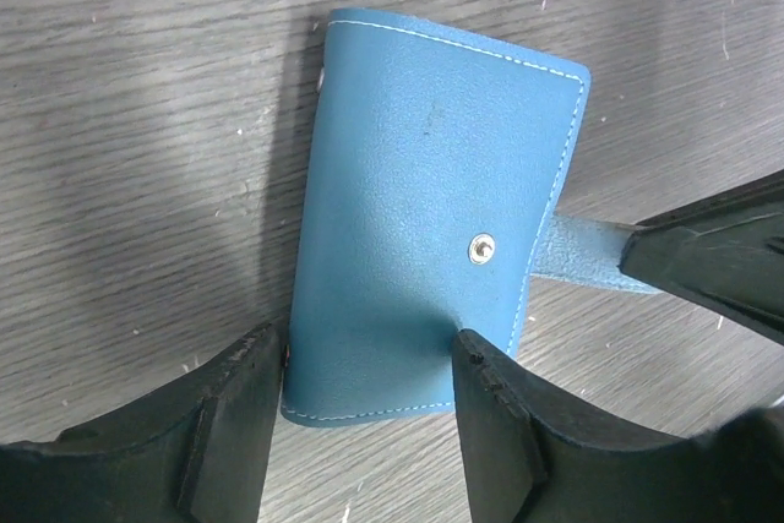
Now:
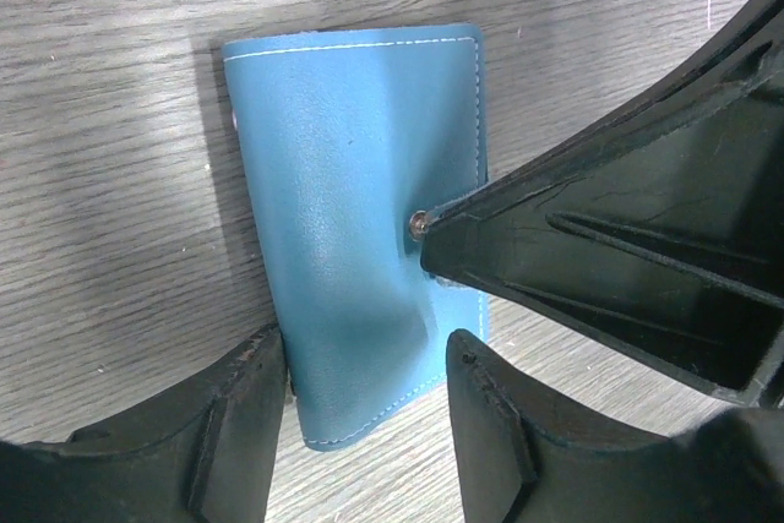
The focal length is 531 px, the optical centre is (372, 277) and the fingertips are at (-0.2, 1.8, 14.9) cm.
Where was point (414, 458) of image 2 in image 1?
[436, 430]
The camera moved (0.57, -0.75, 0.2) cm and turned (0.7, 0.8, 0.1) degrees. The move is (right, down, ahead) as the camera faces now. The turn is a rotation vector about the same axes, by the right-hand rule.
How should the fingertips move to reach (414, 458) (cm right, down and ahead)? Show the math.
In image 1: (436, 430)
Lens distortion: small
With the camera's turn undone = (436, 430) rotated by (-0.7, -0.8, -0.1) degrees = (429, 437)
Shift in y = 437 - 458 = -21 px
Pixels from centre = 437 - 277 = 160 px
Depth = (focal length * move down - pixels from centre * move ahead) / shift = (531 * (-0.75) - 160 * 0.2) / (-21) = (-398.25 - 32) / (-21) = -430.25 / (-21) = 20.5 cm
Right of the camera = (x - centre x) * depth / focal length = (414 - 372) * 20.5 / 531 = 1.6 cm
Down from the camera = (y - centre y) * depth / focal length = (458 - 277) * 20.5 / 531 = 7.0 cm
From the fingertips = (right, down, depth) - fingertips = (1.6, 7.0, 20.5) - (-0.2, 1.8, 14.9) = (1.8, 5.2, 5.6) cm
Between the fingers? no
